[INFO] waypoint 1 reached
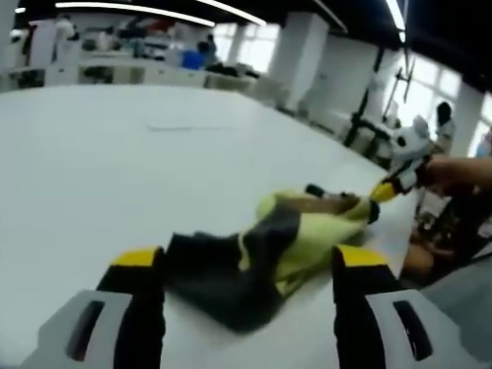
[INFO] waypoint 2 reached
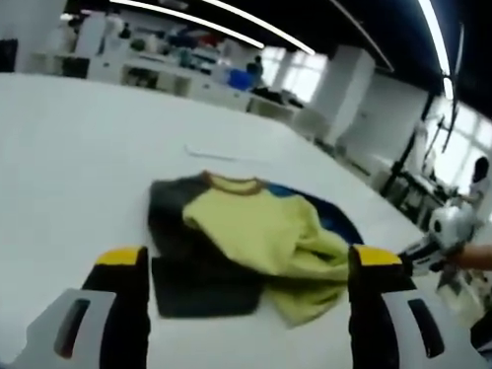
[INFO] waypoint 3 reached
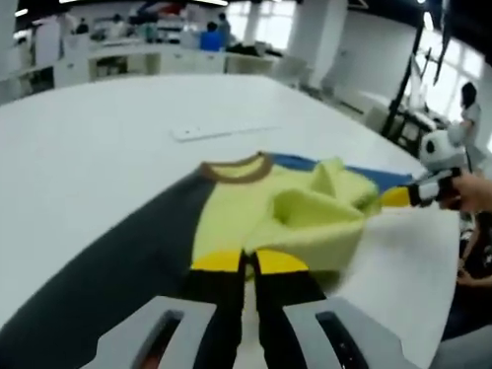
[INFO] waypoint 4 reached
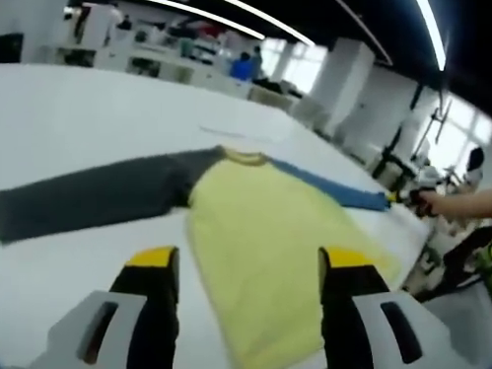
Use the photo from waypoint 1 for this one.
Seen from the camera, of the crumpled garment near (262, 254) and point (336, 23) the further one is point (336, 23).
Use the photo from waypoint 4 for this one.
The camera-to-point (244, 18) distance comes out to 16 feet.
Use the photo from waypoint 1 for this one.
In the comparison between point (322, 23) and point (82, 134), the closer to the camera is point (82, 134).
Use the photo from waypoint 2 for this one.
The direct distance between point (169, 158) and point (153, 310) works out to 1 foot.
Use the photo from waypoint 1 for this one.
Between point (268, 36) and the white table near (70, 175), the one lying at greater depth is point (268, 36).
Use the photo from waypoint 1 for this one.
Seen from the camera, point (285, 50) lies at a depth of 13 feet.
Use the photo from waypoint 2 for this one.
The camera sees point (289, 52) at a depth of 17 feet.
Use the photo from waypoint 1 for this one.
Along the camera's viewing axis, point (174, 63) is 8 feet out.
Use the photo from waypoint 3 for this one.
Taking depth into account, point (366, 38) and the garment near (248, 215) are 16 feet apart.
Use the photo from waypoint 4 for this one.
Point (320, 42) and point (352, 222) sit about 19 feet from each other.
